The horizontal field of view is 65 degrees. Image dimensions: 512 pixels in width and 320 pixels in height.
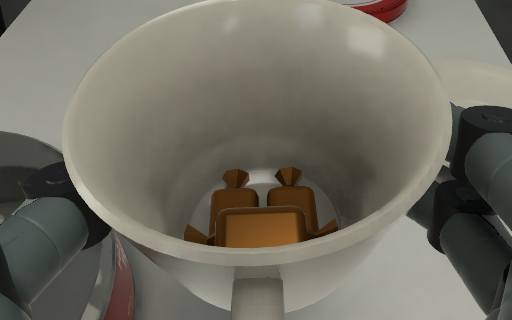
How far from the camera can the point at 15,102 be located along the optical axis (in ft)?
1.205

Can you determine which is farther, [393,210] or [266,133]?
[266,133]

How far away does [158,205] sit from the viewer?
0.140m

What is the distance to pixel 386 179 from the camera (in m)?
0.121

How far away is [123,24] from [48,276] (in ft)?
1.379

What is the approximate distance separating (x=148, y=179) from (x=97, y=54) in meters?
0.331

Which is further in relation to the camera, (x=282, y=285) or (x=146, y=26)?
(x=146, y=26)

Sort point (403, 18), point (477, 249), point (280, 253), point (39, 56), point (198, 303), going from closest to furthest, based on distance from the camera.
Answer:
point (280, 253) → point (477, 249) → point (198, 303) → point (39, 56) → point (403, 18)

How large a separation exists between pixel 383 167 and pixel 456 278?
188 millimetres

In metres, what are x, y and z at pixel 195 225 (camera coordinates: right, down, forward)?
(-0.024, 0.026, 0.161)

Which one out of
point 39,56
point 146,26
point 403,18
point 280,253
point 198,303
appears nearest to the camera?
point 280,253

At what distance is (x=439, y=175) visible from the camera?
326mm

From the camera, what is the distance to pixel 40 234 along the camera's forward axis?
0.089 meters

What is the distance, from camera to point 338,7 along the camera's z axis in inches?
4.92

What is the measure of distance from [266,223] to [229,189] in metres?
0.045

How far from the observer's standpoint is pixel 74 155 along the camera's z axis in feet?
0.299

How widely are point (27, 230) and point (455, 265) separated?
0.101 metres

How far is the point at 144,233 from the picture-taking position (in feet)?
0.252

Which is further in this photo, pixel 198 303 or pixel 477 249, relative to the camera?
pixel 198 303

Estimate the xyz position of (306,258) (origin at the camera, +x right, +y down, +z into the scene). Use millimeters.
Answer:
(9, 18, 73)

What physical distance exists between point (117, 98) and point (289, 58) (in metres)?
0.061

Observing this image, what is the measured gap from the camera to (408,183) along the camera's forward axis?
0.088 meters

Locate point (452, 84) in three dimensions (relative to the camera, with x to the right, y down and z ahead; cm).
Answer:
(18.9, -7.3, 38.7)
